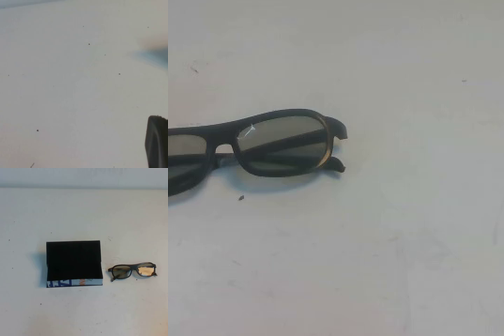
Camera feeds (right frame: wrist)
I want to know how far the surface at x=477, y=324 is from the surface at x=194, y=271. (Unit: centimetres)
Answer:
approximately 15.4 cm
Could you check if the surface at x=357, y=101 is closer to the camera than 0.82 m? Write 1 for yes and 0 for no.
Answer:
1
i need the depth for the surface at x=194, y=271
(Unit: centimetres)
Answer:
approximately 31.4 cm
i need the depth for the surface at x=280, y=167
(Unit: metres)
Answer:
approximately 0.361 m
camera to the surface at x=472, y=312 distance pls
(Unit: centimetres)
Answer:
approximately 26.7 cm
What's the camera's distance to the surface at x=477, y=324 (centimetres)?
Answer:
approximately 26.2 cm
